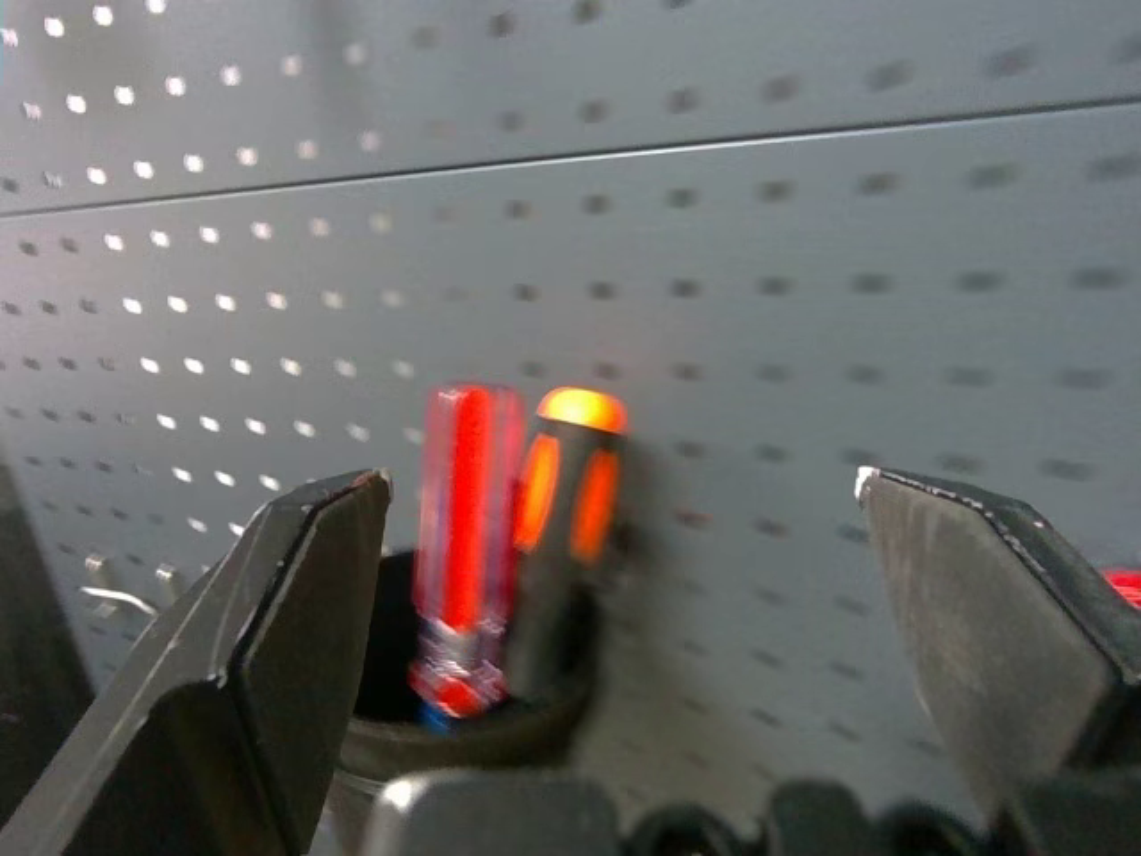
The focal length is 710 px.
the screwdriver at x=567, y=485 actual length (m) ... 0.086
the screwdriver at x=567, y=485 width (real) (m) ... 0.024
